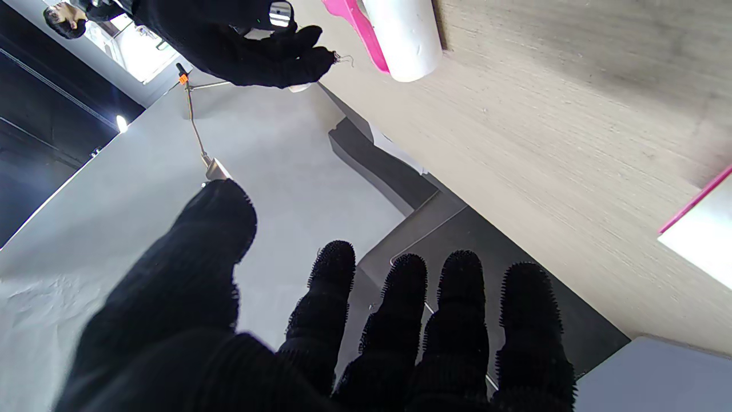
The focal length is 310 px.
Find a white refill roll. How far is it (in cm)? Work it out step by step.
Location: (402, 18)
Opposite edges: (379, 42), (437, 28)
Size in pixels = √((437 − 379)² + (42 − 28)²) = 60 px
Real size ≈ 4.3 cm
Distance from the camera = focal length × real size / size in pixels = 310 × 4.3 / 60 = 22.2 cm
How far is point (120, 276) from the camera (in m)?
0.758
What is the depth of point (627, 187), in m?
0.190
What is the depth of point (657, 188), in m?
0.172
